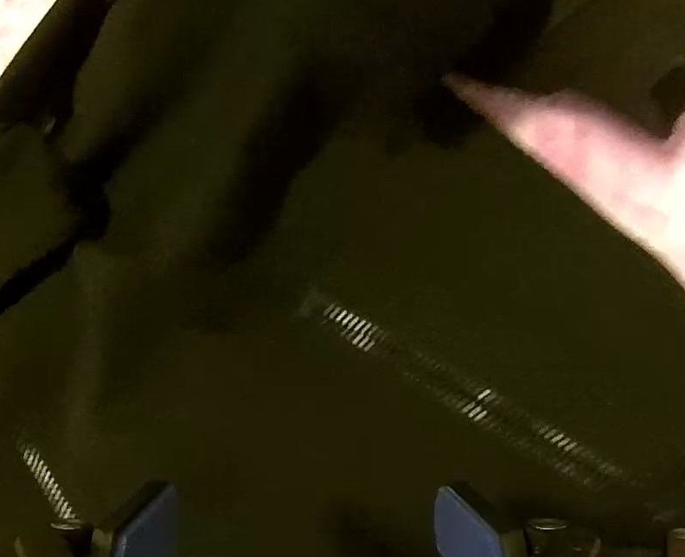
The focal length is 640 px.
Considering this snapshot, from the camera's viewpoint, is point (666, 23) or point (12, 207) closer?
point (666, 23)

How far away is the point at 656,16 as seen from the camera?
0.223 metres

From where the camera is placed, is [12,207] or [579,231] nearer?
[579,231]

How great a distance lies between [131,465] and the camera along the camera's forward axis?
0.228m

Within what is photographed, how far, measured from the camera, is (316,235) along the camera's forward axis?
237mm

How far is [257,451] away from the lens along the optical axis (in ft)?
0.716

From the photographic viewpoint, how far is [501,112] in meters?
0.248

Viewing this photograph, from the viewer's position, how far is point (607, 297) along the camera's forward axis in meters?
0.203

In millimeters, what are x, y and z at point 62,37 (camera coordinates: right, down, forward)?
(-129, -116, 269)

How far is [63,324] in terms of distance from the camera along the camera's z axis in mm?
259

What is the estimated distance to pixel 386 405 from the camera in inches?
8.34

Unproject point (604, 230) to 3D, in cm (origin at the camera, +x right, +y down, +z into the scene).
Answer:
(9.1, -1.8, 21.2)

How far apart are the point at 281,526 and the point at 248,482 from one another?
0.064 ft

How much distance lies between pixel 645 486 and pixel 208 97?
21.8 cm

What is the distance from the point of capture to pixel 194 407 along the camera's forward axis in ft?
0.754

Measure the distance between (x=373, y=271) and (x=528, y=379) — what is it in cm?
6.6

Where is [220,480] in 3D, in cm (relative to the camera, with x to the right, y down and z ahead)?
(-4.3, 7.1, 21.8)

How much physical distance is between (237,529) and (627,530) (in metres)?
0.131

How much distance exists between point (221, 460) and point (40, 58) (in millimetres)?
206

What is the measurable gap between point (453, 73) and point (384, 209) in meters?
0.071
